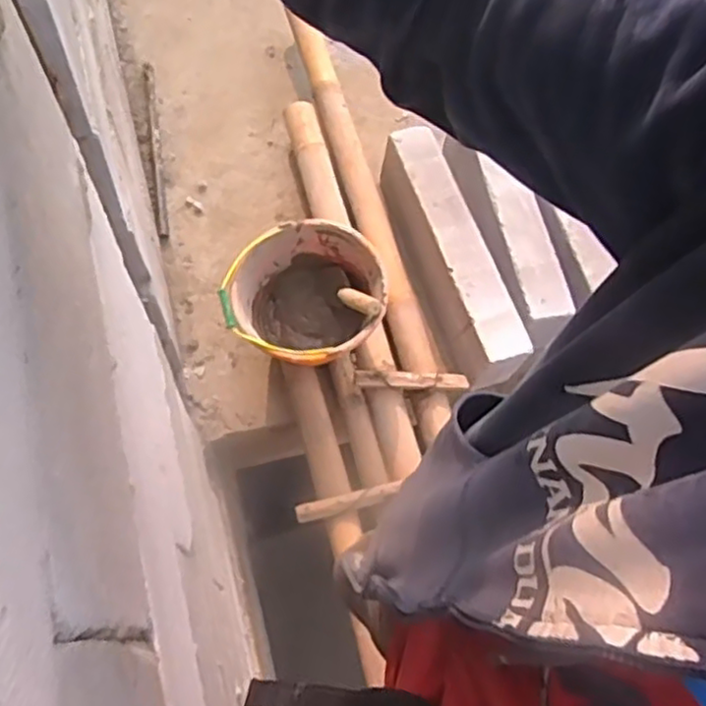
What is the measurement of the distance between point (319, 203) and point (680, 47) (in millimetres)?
1518

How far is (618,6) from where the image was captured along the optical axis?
24.4cm

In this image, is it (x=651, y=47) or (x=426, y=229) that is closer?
(x=651, y=47)

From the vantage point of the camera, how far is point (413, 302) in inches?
61.30

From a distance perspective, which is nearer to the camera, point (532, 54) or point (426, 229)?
point (532, 54)

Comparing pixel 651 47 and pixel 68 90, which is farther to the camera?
pixel 68 90

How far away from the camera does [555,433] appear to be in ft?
1.110

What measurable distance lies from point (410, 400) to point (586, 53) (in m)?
1.290

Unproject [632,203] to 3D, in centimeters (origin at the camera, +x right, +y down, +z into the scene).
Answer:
(11.5, -6.4, 29.0)

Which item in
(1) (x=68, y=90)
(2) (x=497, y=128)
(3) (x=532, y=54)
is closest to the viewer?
(3) (x=532, y=54)

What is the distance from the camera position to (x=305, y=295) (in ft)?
4.867

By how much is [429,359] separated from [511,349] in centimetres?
18.7

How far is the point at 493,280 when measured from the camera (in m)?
1.468

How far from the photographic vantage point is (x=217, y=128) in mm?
1845

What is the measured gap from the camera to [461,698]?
0.439 metres

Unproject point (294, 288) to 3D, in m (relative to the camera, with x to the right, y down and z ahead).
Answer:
(-0.129, -0.144, 1.480)

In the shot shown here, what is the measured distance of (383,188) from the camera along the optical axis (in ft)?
5.214

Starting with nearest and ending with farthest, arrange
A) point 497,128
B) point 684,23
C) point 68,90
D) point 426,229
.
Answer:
point 684,23, point 497,128, point 68,90, point 426,229

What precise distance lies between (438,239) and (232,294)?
1.620 feet

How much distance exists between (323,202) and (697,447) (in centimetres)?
149.7

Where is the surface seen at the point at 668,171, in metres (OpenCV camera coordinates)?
(0.118, -0.069, 0.262)

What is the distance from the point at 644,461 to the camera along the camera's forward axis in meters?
0.291

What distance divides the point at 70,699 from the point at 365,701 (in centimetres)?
32.0
